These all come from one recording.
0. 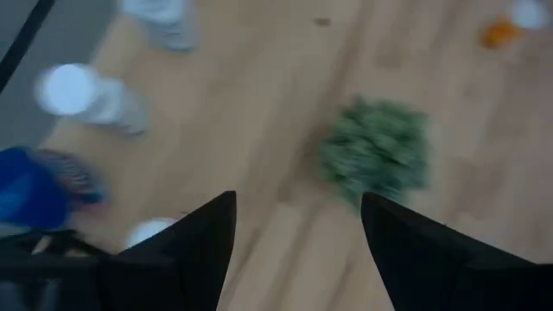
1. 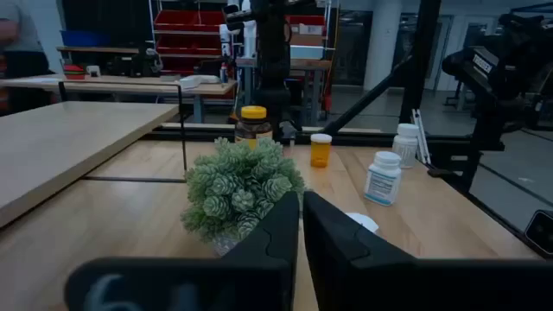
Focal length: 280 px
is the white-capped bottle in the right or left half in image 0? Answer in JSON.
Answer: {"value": "left"}
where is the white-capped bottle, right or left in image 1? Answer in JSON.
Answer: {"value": "right"}
